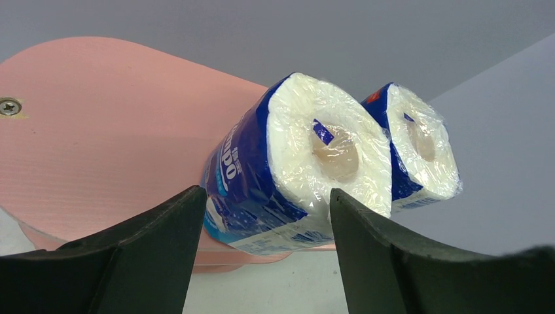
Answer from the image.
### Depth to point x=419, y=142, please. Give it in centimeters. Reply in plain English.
Point x=419, y=142 appears at a camera distance of 23.4 centimeters.

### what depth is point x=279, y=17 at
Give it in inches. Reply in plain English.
Point x=279, y=17 sits 17.0 inches from the camera.

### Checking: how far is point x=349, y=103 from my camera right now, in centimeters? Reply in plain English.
Point x=349, y=103 lies at roughly 19.6 centimeters from the camera.

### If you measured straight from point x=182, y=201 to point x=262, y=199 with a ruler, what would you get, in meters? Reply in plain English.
A string stretched from point x=182, y=201 to point x=262, y=199 would measure 0.048 meters.

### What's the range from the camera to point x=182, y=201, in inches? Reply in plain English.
Seen from the camera, point x=182, y=201 lies at a depth of 4.6 inches.

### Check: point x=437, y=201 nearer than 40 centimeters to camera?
yes

